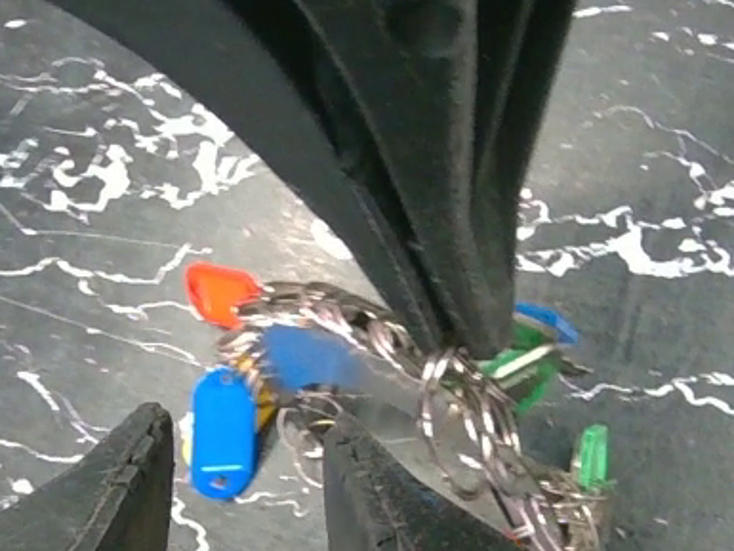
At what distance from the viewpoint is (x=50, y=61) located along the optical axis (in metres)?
0.378

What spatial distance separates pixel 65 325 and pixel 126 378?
4.1 centimetres

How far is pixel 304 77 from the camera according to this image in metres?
0.101

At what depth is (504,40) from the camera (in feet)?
0.393

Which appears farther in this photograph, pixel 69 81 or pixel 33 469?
pixel 69 81

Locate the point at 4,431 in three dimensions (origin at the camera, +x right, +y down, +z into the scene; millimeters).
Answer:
(-152, 65, 326)

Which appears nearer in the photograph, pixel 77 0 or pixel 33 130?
pixel 77 0

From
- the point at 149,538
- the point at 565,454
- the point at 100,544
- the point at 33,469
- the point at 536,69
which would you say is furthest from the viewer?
the point at 33,469

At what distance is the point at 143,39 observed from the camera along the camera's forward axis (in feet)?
0.310

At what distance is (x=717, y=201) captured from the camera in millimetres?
265

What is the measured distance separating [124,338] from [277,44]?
246 millimetres

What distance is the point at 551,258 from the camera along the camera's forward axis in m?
0.275

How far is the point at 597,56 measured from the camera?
11.47 inches

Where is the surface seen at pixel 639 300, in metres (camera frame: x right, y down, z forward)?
(0.082, 0.008, 0.263)

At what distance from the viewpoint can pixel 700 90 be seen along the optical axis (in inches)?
10.88

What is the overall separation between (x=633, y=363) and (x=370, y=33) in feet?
0.630

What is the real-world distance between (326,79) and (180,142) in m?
0.250

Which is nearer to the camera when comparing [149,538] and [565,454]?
[149,538]

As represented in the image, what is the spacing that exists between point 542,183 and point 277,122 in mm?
190

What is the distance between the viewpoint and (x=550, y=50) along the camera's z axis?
141 mm

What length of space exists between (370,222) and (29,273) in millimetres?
269

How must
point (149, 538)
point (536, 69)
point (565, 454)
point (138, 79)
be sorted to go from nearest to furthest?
1. point (149, 538)
2. point (536, 69)
3. point (565, 454)
4. point (138, 79)

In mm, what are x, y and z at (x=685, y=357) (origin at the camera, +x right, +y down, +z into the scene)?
(92, 24, 254)
